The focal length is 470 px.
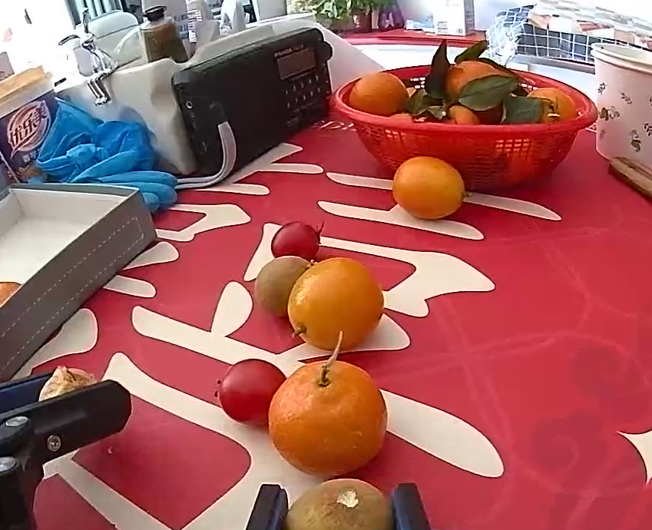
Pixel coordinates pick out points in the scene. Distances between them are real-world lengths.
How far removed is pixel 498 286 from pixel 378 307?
6.3cm

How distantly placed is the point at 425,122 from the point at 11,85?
345mm

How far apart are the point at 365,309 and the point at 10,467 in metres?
0.12

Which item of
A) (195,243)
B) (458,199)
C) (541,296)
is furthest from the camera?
(195,243)

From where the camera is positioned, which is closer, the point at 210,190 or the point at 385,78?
the point at 385,78

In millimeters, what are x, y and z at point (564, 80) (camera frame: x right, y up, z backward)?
(716, 615, -1269)

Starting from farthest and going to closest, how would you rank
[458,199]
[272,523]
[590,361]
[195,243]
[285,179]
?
[285,179] > [195,243] > [458,199] > [590,361] > [272,523]

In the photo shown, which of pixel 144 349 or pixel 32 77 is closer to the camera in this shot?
pixel 144 349

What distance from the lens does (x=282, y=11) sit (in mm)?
1909

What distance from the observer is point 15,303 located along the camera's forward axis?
20.0cm

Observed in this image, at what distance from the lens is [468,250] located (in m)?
0.22

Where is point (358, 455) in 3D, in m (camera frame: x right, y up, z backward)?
(0.009, -0.052, -0.123)

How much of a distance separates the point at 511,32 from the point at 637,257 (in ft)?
4.43

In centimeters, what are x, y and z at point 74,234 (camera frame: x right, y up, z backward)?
(-18.1, 3.0, -31.1)

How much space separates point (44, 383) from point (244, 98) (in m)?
0.25

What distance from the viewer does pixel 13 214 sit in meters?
0.36

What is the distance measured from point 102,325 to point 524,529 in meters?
0.21

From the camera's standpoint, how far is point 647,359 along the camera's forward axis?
151 millimetres

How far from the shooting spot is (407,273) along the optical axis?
0.21 metres

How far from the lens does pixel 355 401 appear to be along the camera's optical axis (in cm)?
12.5

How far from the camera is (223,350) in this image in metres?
0.19

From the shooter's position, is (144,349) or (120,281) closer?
(144,349)

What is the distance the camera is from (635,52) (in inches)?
11.23
